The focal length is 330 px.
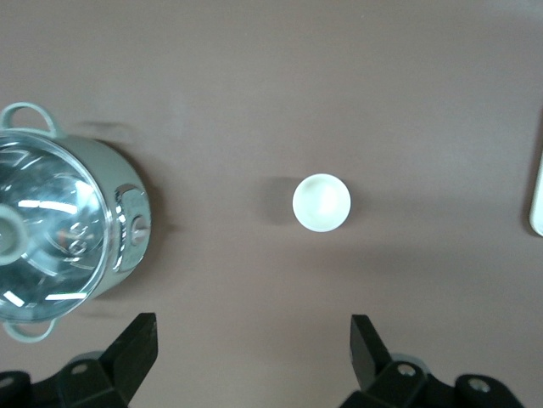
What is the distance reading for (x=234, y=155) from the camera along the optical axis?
0.52 m

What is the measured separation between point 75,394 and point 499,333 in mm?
633

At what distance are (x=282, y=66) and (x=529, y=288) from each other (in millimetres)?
528

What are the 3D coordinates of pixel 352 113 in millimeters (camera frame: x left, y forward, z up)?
(-120, 503, 144)

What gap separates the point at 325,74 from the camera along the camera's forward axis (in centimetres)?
49.7

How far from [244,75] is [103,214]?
28.5cm

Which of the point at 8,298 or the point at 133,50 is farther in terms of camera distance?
the point at 133,50

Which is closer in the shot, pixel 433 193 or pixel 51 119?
pixel 51 119

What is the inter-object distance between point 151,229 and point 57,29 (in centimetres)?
33.8

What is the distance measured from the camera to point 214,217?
0.53 meters

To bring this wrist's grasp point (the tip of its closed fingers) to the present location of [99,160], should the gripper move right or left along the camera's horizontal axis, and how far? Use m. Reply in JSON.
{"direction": "left", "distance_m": 0.223}

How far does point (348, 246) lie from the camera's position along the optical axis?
0.53 m

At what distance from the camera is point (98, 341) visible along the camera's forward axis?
56.2 cm

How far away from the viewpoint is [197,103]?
0.51 m

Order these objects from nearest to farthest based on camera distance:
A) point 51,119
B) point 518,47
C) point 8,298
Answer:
point 51,119 → point 8,298 → point 518,47

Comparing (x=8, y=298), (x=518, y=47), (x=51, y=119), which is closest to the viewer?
(x=51, y=119)

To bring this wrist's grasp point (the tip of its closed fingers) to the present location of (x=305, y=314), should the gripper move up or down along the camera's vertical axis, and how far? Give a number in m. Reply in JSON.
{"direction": "down", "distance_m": 0.113}

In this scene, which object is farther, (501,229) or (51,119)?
(501,229)

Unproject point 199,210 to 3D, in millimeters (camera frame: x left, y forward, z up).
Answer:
(119, 529, -4)

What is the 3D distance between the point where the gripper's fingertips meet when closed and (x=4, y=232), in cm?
35.3

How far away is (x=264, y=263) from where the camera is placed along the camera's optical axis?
536mm

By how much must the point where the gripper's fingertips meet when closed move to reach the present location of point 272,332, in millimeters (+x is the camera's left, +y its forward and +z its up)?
(-8, 384, -146)

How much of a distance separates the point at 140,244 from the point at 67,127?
234mm

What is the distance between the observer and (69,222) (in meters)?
0.49

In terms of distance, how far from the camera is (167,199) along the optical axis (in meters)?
0.53

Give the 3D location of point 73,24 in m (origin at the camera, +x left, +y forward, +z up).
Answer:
(0.308, 0.501, 0.281)

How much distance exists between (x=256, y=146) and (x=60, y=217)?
0.31 metres
